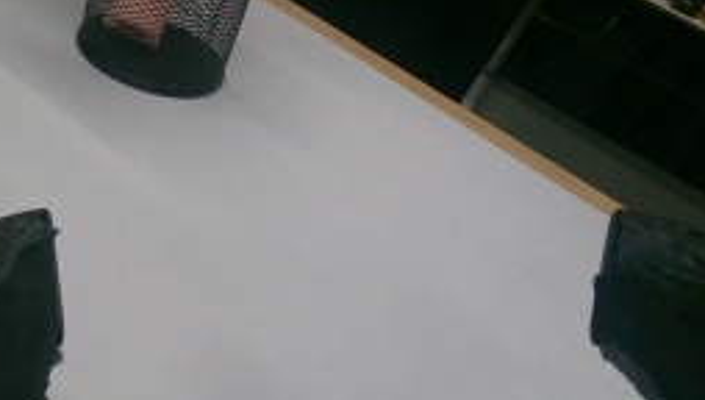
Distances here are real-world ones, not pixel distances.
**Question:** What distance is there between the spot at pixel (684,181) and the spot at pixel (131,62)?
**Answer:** 1.659 meters.

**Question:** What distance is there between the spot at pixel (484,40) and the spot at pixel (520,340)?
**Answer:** 1.513 meters.

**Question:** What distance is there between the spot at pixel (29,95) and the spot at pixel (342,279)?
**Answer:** 0.160 meters.

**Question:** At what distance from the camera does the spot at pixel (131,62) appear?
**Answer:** 0.290 meters.

